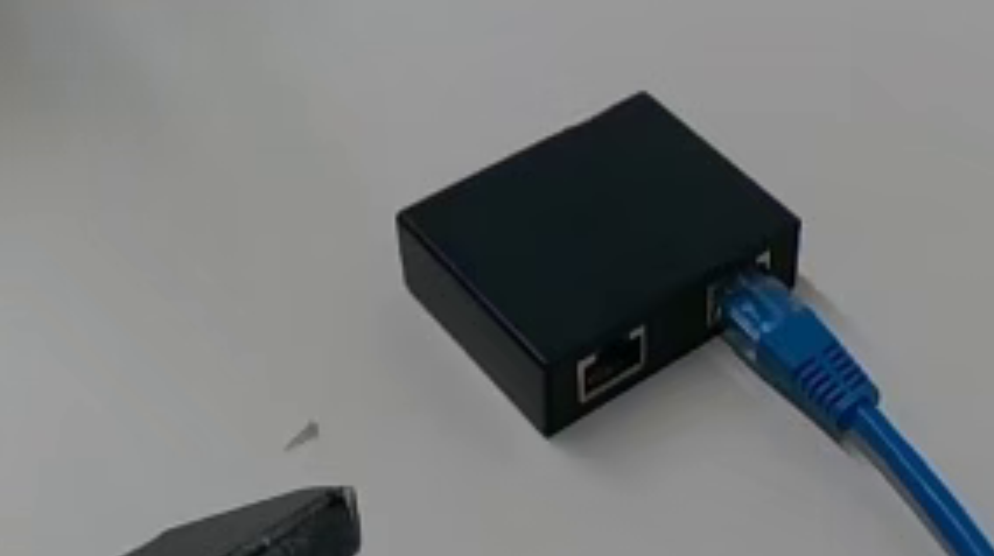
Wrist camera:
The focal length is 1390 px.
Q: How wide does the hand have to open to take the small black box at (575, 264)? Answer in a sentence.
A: A gripper closing on the small black box at (575, 264) needs an opening of about 2.2 in.
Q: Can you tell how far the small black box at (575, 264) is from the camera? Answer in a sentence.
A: The small black box at (575, 264) lies at roughly 8.9 in from the camera.
